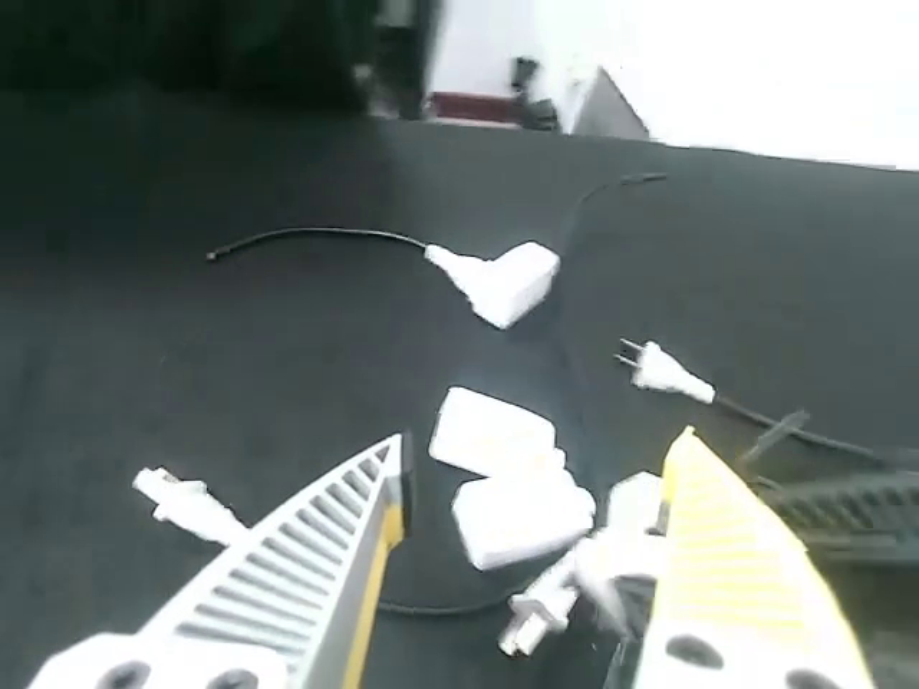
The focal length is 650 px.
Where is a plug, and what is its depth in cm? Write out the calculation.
Location: (655, 369)
Endpoints: (652, 389), (674, 359)
Size in the image = √((674 − 652)² + (389 − 359)²) = 37 px
Physical size ≈ 2.0 cm
Distance = focal length × physical size / size in the image = 650 × 2.0 / 37 = 35.1 cm
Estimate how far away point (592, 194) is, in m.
0.441
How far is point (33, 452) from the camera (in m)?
0.253
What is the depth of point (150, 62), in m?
0.395
